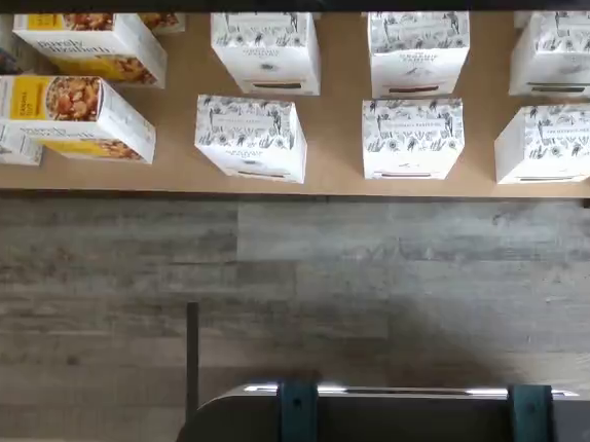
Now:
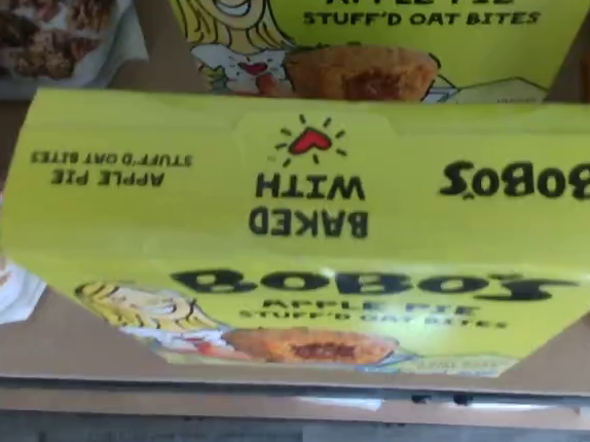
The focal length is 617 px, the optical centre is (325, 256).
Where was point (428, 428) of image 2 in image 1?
[357, 204]
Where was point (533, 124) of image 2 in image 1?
out of view
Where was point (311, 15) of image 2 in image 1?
out of view
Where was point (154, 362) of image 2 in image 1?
out of view
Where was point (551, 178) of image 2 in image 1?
out of view
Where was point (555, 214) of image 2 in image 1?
out of view
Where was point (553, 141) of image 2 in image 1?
out of view
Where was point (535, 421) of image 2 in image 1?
[453, 190]
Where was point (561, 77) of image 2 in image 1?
out of view
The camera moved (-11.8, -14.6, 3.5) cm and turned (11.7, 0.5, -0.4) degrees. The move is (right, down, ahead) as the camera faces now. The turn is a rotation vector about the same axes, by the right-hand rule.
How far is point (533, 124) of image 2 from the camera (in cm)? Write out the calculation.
Match in image 1: out of view, so can't triangulate
Depth by eye: about 15.3 cm
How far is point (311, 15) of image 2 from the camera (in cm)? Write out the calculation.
Match in image 1: out of view, so can't triangulate
Depth by eye: about 23.5 cm
